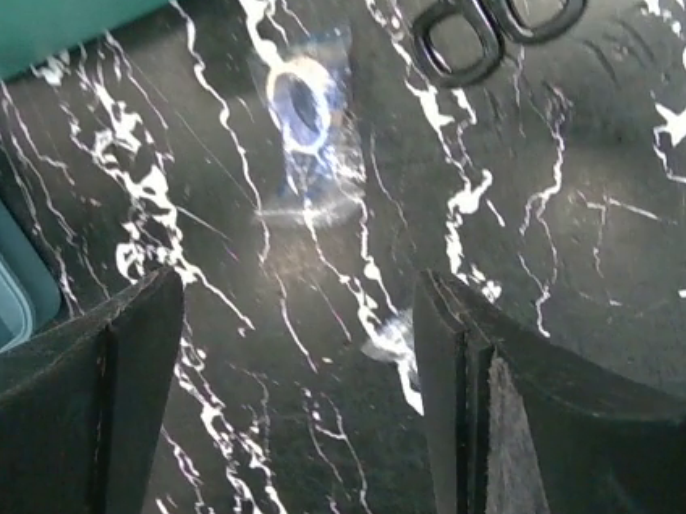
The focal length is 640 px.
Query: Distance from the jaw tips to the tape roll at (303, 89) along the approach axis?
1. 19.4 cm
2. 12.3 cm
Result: 2
